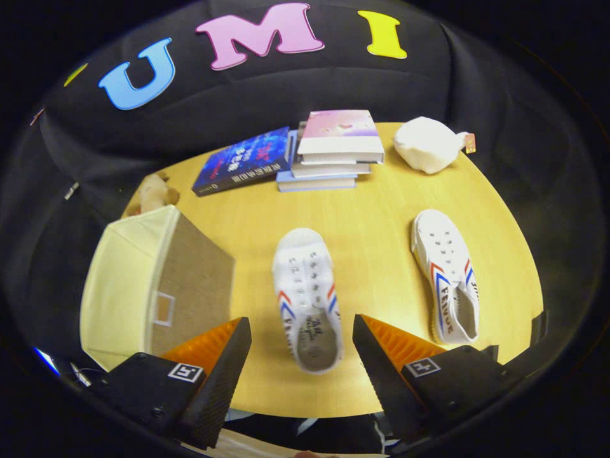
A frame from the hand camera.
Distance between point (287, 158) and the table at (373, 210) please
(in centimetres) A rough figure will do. 21 cm
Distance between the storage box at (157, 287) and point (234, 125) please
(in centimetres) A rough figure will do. 69 cm
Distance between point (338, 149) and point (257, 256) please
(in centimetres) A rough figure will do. 27 cm
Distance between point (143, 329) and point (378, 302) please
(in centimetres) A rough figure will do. 30 cm
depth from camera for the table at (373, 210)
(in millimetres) 384 mm
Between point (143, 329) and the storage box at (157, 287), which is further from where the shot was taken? the storage box at (157, 287)
